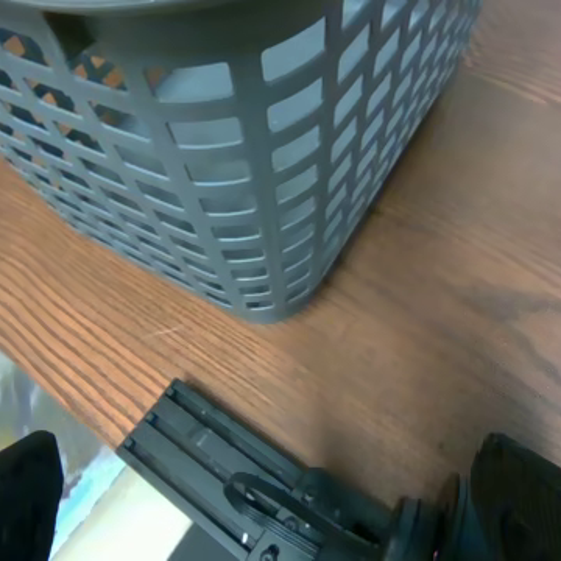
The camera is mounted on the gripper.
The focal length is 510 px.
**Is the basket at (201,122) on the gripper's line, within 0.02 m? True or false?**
False.

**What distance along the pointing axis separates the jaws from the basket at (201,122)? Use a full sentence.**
Moving straight along its axis, the tool tip reaches the level of the basket at (201,122) after 11.2 cm.

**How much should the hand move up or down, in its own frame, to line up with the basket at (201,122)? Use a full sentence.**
The gripper's vertical error to the basket at (201,122), expressed in its own frame, is 4.4 cm up.

